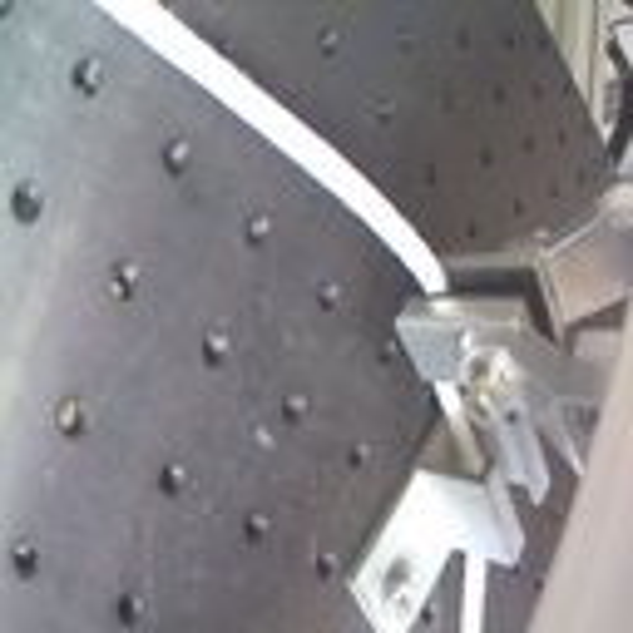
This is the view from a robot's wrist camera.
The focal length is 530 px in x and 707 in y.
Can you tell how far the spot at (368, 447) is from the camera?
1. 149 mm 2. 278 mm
1
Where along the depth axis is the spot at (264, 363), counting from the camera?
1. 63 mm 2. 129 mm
2
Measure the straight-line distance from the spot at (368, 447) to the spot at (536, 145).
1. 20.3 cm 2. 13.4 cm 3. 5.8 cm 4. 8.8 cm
2
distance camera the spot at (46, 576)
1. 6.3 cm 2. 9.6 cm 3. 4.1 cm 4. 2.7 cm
2
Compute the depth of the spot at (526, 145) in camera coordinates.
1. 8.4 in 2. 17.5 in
1
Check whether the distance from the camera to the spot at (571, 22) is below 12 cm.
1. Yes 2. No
2
